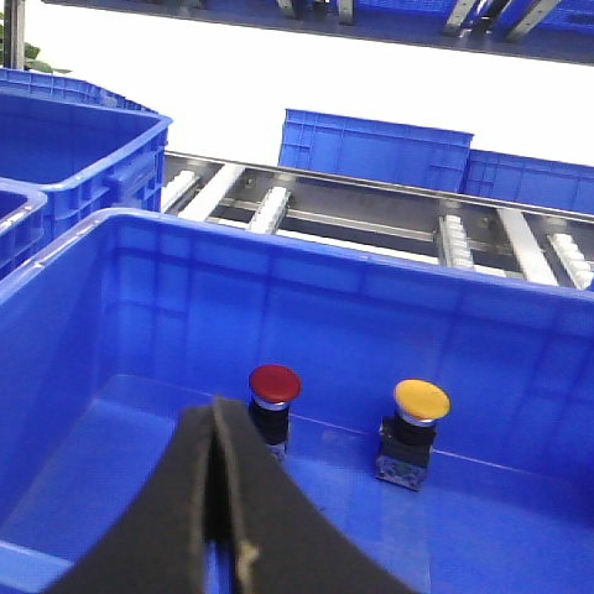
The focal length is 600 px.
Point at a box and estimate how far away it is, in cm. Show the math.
Position in the image: (369, 149)
Edges: (283, 137), (466, 163)
Size in the image = √((466 - 283)² + (163 - 137)²) = 185 px
Physical size ≈ 36.5 cm
Distance from the camera = focal length × physical size / size in the image = 600 × 36.5 / 185 = 118.4 cm
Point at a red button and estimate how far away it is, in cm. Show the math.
Position in the image: (275, 384)
Edges: (250, 383), (301, 383)
Size in the image = 301 - 250 = 51 px
Physical size ≈ 3.7 cm
Distance from the camera = focal length × physical size / size in the image = 600 × 3.7 / 51 = 43.5 cm
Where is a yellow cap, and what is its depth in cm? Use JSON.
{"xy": [421, 399], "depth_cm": 42.3}
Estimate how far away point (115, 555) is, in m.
0.069
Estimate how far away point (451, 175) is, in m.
1.215
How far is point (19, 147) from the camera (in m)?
0.822
